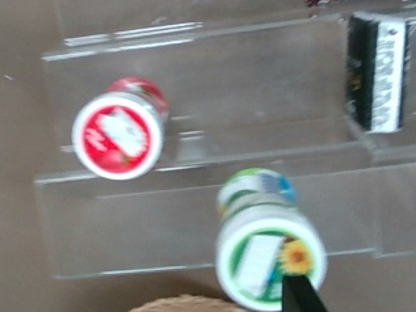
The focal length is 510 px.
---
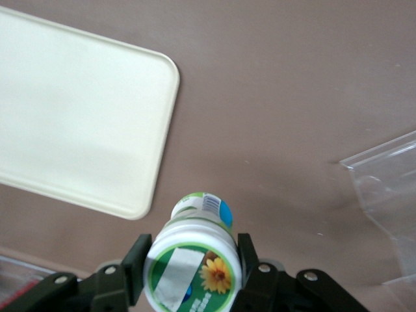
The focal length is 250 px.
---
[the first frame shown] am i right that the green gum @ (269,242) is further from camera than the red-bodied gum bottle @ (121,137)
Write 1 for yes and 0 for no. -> 0
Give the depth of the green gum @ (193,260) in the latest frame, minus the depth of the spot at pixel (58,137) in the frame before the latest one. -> -0.363 metres
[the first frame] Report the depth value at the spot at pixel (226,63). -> 0.468 metres
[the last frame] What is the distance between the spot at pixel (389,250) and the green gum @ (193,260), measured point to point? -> 0.432 metres
